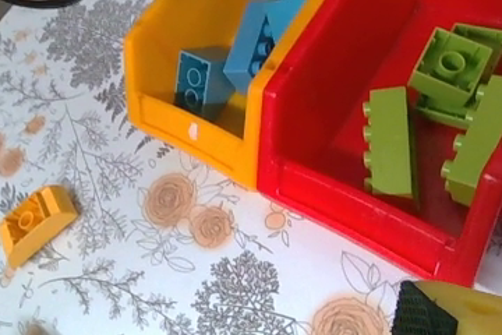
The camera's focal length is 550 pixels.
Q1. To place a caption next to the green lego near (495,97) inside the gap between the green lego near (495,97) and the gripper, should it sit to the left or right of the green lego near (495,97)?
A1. left

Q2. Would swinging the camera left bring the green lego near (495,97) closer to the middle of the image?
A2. no

